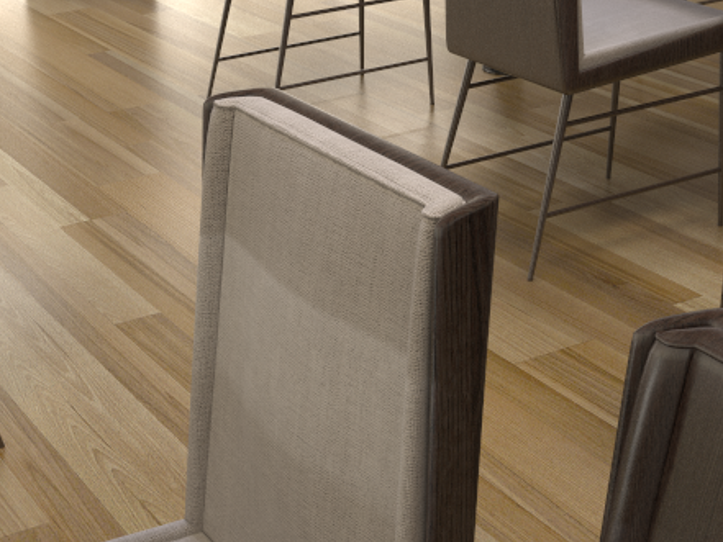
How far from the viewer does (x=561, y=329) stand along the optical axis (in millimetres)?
2893

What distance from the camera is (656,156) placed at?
150 inches

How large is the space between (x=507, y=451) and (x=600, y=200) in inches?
33.8

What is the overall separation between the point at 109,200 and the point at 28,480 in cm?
131

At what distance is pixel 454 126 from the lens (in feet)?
10.9

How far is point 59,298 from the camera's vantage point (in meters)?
3.06

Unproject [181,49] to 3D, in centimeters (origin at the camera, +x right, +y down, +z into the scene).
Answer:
(-61, -74, 487)

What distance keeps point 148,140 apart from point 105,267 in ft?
2.89

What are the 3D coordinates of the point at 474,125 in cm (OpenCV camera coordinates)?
(31, -40, 407)

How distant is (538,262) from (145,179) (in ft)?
3.61

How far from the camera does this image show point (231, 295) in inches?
52.1

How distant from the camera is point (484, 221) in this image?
1.04m

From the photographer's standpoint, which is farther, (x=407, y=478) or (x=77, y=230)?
(x=77, y=230)

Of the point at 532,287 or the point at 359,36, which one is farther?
the point at 359,36

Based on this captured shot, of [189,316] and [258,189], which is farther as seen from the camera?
[189,316]

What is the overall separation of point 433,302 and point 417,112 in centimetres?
320

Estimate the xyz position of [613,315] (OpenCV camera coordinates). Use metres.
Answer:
(0.50, 0.09, 2.95)

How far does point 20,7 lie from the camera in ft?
18.0

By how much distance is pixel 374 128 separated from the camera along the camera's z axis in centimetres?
406

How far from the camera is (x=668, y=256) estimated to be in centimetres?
322

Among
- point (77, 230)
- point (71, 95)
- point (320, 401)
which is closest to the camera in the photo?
point (320, 401)

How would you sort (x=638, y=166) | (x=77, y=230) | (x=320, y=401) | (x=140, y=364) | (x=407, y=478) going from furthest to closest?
(x=638, y=166) > (x=77, y=230) > (x=140, y=364) > (x=320, y=401) > (x=407, y=478)

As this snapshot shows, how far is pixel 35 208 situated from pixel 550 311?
4.39 ft
